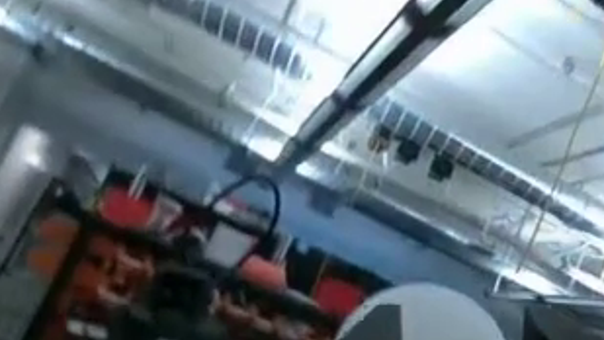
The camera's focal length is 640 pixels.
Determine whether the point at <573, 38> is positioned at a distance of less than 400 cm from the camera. Yes.
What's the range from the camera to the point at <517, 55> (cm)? 364.3 cm.
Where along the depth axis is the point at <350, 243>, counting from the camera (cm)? 537.0 cm.
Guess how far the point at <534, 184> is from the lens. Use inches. 184.4 in.
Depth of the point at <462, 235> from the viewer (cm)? 522.9 cm.
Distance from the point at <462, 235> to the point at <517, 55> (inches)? 79.3 in.
